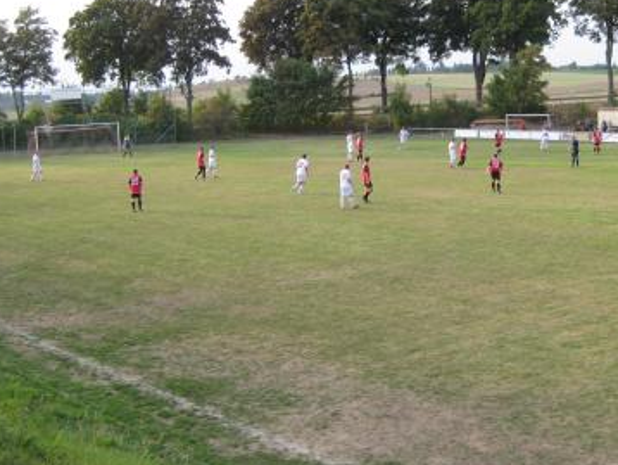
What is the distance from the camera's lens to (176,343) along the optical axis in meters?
16.5

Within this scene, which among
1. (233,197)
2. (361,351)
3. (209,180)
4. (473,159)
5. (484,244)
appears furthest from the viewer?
(473,159)

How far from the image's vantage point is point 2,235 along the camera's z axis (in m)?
29.7

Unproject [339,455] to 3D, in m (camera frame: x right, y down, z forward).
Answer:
(0.34, 2.53, 11.27)

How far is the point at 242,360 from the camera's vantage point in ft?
50.3

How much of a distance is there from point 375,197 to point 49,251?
14.0 meters

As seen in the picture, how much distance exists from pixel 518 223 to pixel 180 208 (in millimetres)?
12362

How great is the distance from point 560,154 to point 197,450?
5074cm

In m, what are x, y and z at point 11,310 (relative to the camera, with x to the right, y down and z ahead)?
(-5.63, 1.48, 19.30)

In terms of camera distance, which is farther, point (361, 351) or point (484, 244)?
point (484, 244)

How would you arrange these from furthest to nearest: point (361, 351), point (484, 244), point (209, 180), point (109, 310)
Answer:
point (209, 180)
point (484, 244)
point (109, 310)
point (361, 351)

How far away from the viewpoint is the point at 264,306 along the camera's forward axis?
1891 centimetres

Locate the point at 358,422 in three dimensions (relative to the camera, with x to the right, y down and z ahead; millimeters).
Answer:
(612, 2365, 12334)

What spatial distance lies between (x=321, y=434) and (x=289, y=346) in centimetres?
414

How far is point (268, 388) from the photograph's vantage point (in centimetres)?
1389

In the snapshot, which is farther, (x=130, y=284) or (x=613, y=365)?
(x=130, y=284)

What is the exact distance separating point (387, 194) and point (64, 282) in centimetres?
1831

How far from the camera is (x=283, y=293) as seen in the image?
66.1 feet

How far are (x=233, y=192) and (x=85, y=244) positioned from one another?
13484 mm

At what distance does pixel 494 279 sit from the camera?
20.7 metres

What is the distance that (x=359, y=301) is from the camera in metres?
19.1

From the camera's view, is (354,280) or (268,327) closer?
(268,327)

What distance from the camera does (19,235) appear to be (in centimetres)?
2955
